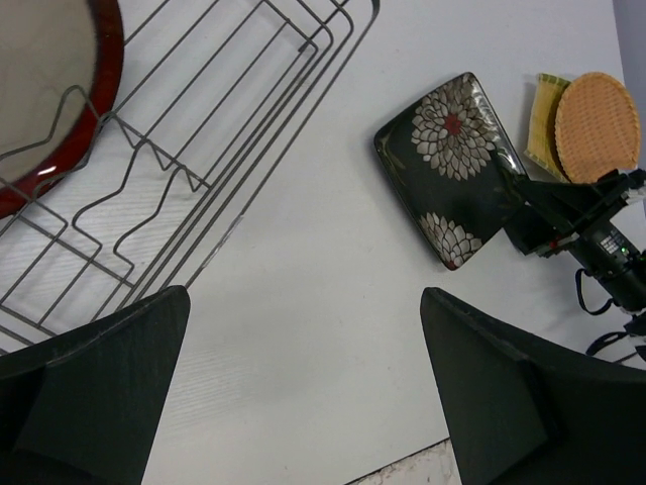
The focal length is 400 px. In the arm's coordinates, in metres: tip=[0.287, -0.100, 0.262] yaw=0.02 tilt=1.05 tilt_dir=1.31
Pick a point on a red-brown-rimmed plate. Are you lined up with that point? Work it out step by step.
Red-brown-rimmed plate: pixel (59, 44)
Spot straight below the gripper: (200, 291)
Offset right in the picture ≈ -0.118 m
Offset up in the picture ≈ 0.185 m
Picture right, in the arm's axes = (cos(yaw), sin(yaw)) = (cos(0.02), sin(0.02)) = (1.000, 0.020)
Picture up, in the arm's axes = (-sin(yaw), cos(yaw)) = (-0.020, 1.000)
Move = offset right × picture right + offset up × picture up = -0.118 × (1.000, 0.020) + 0.185 × (-0.020, 1.000) = (-0.122, 0.183) m
Goal = tip + move = (0.287, -0.100) + (-0.122, 0.183) = (0.165, 0.083) m
Distance to move = √((-0.122)² + 0.183²) = 0.220 m
Lined up (within 0.02 m)? 0.220 ≥ 0.02, so no
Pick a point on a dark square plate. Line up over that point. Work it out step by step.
Dark square plate: pixel (449, 159)
Spot straight below the gripper: (200, 291)
Offset right in the picture ≈ 0.290 m
Offset up in the picture ≈ 0.163 m
Picture right, in the arm's axes = (cos(yaw), sin(yaw)) = (cos(0.02), sin(0.02)) = (1.000, 0.020)
Picture up, in the arm's axes = (-sin(yaw), cos(yaw)) = (-0.020, 1.000)
Move = offset right × picture right + offset up × picture up = 0.290 × (1.000, 0.020) + 0.163 × (-0.020, 1.000) = (0.287, 0.169) m
Goal = tip + move = (0.287, -0.100) + (0.287, 0.169) = (0.574, 0.069) m
Distance to move = √(0.287² + 0.169²) = 0.333 m
Lined up already (within 0.02 m)? 0.333 ≥ 0.02, so no
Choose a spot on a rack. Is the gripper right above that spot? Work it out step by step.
Rack: pixel (227, 78)
Spot straight below the gripper: (200, 291)
Offset right in the picture ≈ 0.017 m
Offset up in the picture ≈ 0.210 m
Picture right, in the arm's axes = (cos(yaw), sin(yaw)) = (cos(0.02), sin(0.02)) = (1.000, 0.020)
Picture up, in the arm's axes = (-sin(yaw), cos(yaw)) = (-0.020, 1.000)
Move = offset right × picture right + offset up × picture up = 0.017 × (1.000, 0.020) + 0.210 × (-0.020, 1.000) = (0.013, 0.210) m
Goal = tip + move = (0.287, -0.100) + (0.013, 0.210) = (0.300, 0.110) m
Distance to move = √(0.013² + 0.210²) = 0.210 m
Lined up (within 0.02 m)? 0.210 ≥ 0.02, so no
